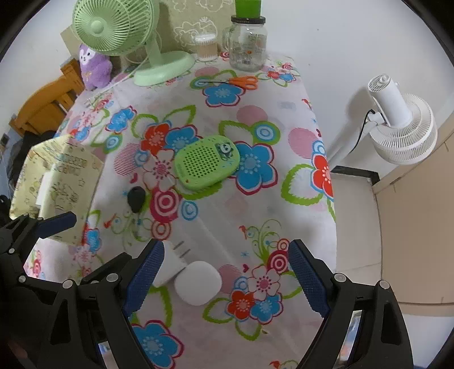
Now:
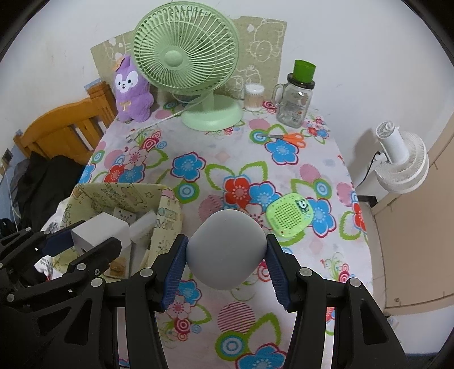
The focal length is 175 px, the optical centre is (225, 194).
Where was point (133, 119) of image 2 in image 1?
[96, 86]
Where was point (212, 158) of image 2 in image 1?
[144, 108]
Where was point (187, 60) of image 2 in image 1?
[107, 24]
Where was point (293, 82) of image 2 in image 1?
[237, 21]
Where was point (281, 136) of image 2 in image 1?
[227, 80]
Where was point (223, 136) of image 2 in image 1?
[163, 87]
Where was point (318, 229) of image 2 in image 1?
[245, 182]
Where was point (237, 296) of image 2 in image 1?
[128, 250]
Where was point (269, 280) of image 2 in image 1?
[162, 239]
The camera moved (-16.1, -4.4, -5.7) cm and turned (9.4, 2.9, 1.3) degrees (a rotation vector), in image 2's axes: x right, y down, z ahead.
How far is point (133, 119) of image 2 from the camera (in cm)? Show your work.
In image 1: (96, 86)
Lens distortion: too large to triangulate
Depth ≈ 45.5 cm
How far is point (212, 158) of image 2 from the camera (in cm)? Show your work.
In image 1: (144, 108)
Lens distortion: too large to triangulate
Depth ≈ 37.9 cm
